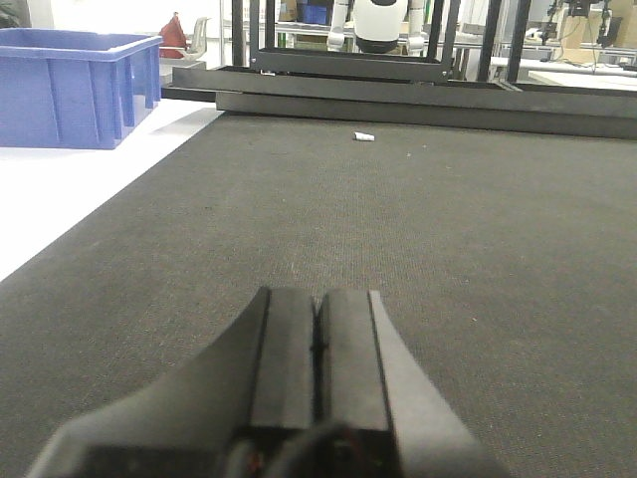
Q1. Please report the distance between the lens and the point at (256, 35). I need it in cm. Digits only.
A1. 163.1

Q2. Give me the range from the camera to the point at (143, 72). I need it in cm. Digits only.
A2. 103.6

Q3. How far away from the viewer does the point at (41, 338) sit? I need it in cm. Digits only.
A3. 32.5

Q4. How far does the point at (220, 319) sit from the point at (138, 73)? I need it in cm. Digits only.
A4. 78.8

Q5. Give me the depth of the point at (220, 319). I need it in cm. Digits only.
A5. 35.1

